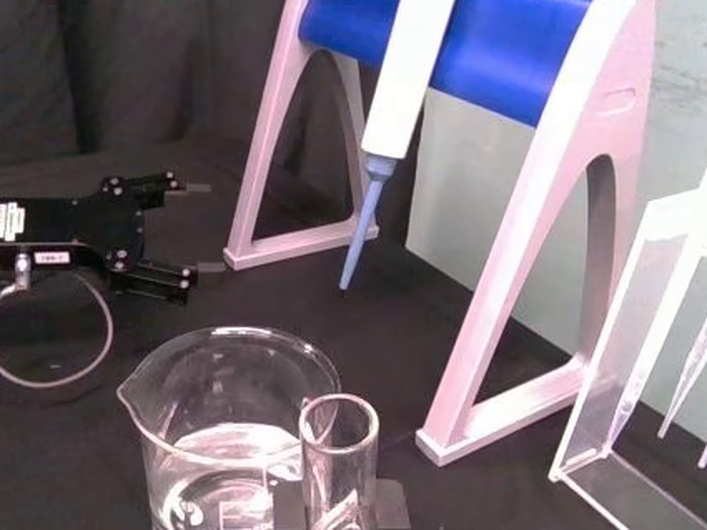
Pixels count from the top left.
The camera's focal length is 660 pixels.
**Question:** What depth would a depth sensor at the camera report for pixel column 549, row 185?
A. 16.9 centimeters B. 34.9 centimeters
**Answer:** B

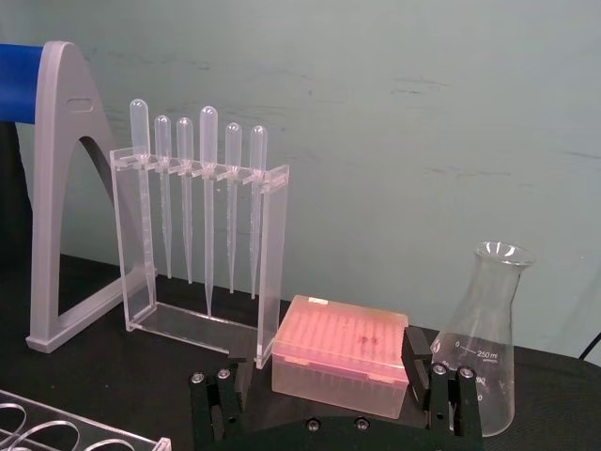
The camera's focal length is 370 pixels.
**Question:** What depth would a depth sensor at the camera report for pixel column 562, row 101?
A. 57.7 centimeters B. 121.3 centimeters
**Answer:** A

